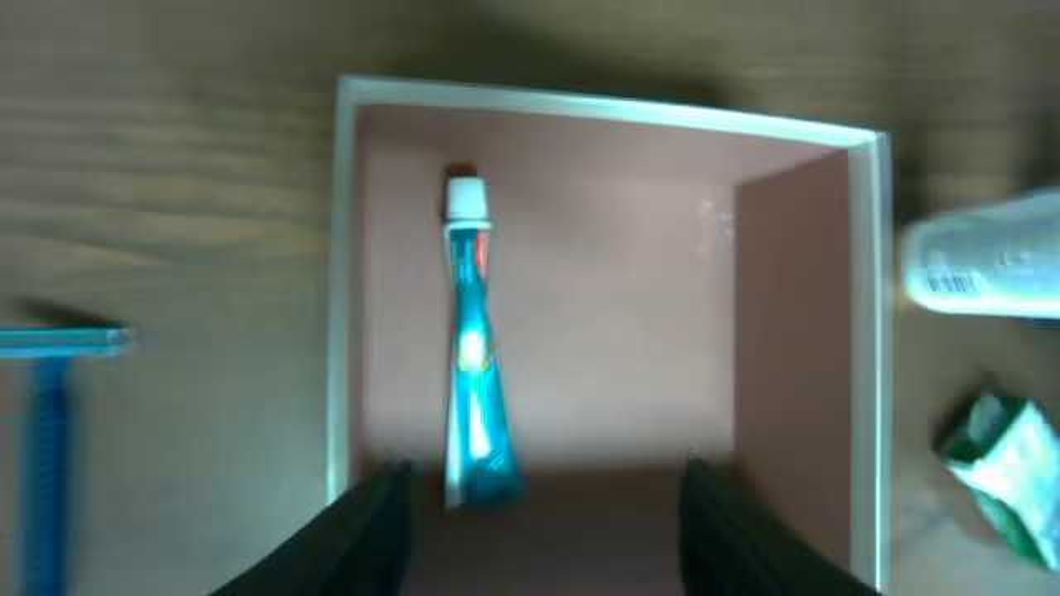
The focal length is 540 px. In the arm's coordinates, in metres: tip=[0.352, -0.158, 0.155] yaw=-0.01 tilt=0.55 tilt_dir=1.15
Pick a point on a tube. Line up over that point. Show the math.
Tube: at (469, 381)
Spot straight below the gripper: (446, 384)
Gap right in the image ≈ 0.009 m
Gap up in the image ≈ 0.002 m
Image right, in the arm's axes = (cos(yaw), sin(yaw)) = (cos(-0.01), sin(-0.01)) = (1.000, -0.010)
Image up, in the arm's axes = (-sin(yaw), cos(yaw)) = (0.010, 1.000)
Move = gap right · image right + gap up · image up = 0.009 · (1.000, -0.010) + 0.002 · (0.010, 1.000) = (0.009, 0.002) m
New position = tip + move = (0.352, -0.158) + (0.009, 0.002) = (0.361, -0.156) m
Distance to move = √(0.009² + 0.002²) = 0.009 m
Lined up already (within 0.02 m)? 0.009 < 0.02, so yes
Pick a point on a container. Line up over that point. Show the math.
Container: at (613, 108)
Spot straight below the gripper: (446, 384)
Gap right in the image ≈ 0.046 m
Gap up in the image ≈ 0.102 m
Image right, in the arm's axes = (cos(yaw), sin(yaw)) = (cos(-0.01), sin(-0.01)) = (1.000, -0.010)
Image up, in the arm's axes = (-sin(yaw), cos(yaw)) = (0.010, 1.000)
Move = gap right · image right + gap up · image up = 0.046 · (1.000, -0.010) + 0.102 · (0.010, 1.000) = (0.047, 0.102) m
New position = tip + move = (0.352, -0.158) + (0.047, 0.102) = (0.399, -0.056) m
Distance to move = √(0.047² + 0.102²) = 0.112 m
Lined up already (within 0.02 m)? 0.112 ≥ 0.02, so no
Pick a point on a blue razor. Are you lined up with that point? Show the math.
Blue razor: at (48, 413)
Spot straight below the gripper: (446, 384)
Gap right in the image ≈ -0.163 m
Gap up in the image ≈ -0.010 m
Image right, in the arm's axes = (cos(yaw), sin(yaw)) = (cos(-0.01), sin(-0.01)) = (1.000, -0.010)
Image up, in the arm's axes = (-sin(yaw), cos(yaw)) = (0.010, 1.000)
Move = gap right · image right + gap up · image up = -0.163 · (1.000, -0.010) + (-0.010) · (0.010, 1.000) = (-0.163, -0.008) m
New position = tip + move = (0.352, -0.158) + (-0.163, -0.008) = (0.189, -0.166) m
Distance to move = √((-0.163)² + (-0.008)²) = 0.163 m
Lined up (within 0.02 m)? 0.163 ≥ 0.02, so no
